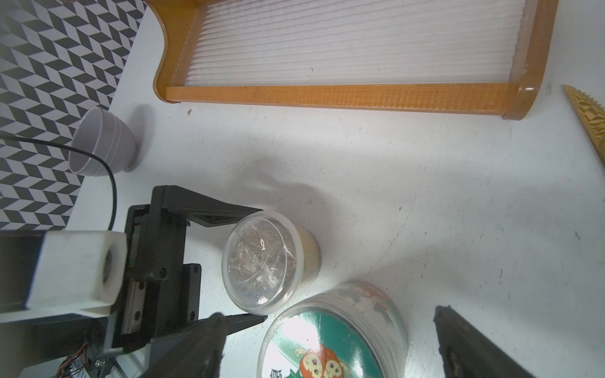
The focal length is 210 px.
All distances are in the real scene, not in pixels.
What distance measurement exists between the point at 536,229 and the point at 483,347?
14.3 centimetres

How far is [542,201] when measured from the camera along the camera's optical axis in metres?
0.157

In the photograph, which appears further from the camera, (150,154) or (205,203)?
(150,154)

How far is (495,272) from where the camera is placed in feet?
0.529

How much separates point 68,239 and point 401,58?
11.42 inches

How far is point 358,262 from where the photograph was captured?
0.202 metres

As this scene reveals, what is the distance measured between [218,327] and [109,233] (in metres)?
0.094

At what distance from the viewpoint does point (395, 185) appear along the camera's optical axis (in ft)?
0.659

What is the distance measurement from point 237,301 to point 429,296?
160mm

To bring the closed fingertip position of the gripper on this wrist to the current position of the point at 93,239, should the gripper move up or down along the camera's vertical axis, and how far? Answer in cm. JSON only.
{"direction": "up", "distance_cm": 2.9}

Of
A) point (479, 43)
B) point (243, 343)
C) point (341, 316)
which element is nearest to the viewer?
point (341, 316)

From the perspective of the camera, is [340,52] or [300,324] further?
[340,52]

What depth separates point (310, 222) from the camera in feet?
0.751

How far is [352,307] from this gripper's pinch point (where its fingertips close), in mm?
43

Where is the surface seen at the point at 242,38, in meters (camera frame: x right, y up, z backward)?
(-0.113, 0.228, -0.326)

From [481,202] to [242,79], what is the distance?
325 millimetres

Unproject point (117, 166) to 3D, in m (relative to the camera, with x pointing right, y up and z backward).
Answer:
(-0.358, 0.050, -0.379)

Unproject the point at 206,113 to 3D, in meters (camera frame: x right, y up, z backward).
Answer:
(-0.173, 0.122, -0.334)

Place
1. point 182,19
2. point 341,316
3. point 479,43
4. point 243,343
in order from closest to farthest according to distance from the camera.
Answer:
point 341,316 → point 479,43 → point 243,343 → point 182,19

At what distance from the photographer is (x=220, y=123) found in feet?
1.040

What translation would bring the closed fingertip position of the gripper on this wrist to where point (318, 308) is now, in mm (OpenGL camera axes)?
(-4, -12, -33)

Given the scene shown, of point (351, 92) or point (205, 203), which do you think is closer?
point (205, 203)

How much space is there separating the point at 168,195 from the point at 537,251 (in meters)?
0.282

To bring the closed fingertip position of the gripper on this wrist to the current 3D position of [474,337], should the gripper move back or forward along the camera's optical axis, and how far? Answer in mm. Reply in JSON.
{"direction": "back", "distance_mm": 23}

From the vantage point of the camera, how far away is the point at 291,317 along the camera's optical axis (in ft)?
0.431

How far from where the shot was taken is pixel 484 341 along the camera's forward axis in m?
0.070

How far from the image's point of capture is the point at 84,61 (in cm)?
49.9
